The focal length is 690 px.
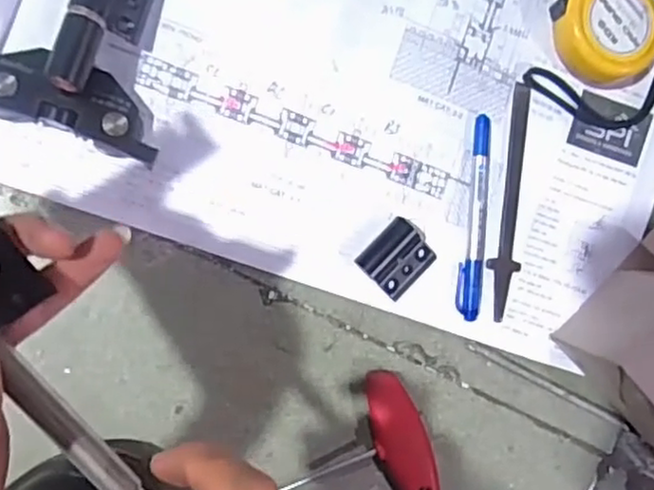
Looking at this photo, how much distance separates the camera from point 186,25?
16.43 inches

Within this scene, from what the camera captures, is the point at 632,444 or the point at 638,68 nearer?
the point at 638,68

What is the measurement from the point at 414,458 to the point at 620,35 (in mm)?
292

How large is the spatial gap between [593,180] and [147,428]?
32.5 cm

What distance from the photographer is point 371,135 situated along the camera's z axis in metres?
0.43

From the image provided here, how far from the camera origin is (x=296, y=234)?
430 mm

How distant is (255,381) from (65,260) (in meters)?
0.19

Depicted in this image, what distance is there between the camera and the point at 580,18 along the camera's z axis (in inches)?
16.07

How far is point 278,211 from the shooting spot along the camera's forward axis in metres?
0.43

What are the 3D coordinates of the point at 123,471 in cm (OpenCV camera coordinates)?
(-7.3, 8.2, 25.5)

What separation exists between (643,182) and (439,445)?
0.22 meters

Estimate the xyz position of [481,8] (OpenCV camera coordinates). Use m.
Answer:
(0.098, -0.148, 0.431)

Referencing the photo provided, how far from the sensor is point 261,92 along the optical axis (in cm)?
42.2

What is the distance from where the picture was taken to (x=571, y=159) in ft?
1.46

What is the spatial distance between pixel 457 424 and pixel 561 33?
259 mm

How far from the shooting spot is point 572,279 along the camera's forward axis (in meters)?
0.44

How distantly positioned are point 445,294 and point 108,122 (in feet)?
0.73

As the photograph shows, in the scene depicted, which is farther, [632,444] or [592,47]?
[632,444]

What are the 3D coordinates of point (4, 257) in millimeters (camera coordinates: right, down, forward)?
(-114, 5, 262)

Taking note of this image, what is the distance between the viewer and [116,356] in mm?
425
